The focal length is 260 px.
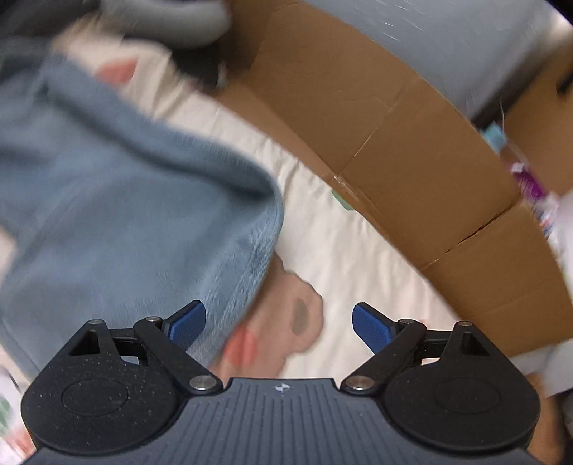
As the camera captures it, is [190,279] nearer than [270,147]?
Yes

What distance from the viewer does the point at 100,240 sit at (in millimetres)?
206

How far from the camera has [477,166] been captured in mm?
258

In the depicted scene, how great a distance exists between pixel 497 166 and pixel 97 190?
454 millimetres

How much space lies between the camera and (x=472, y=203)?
0.28 meters

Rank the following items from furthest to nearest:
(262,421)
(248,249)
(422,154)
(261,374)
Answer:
1. (422,154)
2. (248,249)
3. (261,374)
4. (262,421)

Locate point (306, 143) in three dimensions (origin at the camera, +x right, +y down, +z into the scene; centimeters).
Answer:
(4.2, -17.1, 44.1)

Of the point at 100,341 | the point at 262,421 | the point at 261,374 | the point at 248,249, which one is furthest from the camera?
the point at 248,249

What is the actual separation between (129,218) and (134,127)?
0.343ft

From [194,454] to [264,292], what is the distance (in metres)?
0.22

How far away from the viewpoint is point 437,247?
1.118 feet

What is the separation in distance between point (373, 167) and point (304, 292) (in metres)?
0.22

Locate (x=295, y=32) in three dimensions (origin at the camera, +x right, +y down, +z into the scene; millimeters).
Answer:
(23, -355, 349)

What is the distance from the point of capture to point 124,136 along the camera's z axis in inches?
9.47

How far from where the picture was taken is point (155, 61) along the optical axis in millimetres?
299

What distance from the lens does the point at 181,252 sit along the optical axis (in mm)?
237

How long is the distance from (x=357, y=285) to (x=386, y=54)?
314mm

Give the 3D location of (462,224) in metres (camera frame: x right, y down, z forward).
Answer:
(0.241, -0.024, 0.299)

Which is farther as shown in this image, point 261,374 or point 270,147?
point 270,147

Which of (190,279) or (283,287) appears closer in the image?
(190,279)

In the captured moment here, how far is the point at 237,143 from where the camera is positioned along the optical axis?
1.110ft

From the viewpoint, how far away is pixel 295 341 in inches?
9.57

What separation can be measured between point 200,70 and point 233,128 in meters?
0.16
